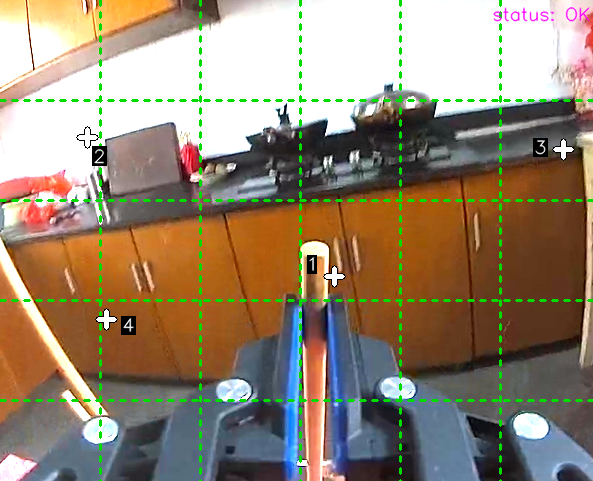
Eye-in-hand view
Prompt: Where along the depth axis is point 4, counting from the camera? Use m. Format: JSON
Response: {"estimate_m": 1.60}

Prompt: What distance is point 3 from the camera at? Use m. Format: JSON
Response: {"estimate_m": 1.06}

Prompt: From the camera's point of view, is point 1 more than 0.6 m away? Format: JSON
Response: {"estimate": true}

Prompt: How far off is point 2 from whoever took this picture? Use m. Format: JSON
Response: {"estimate_m": 1.98}

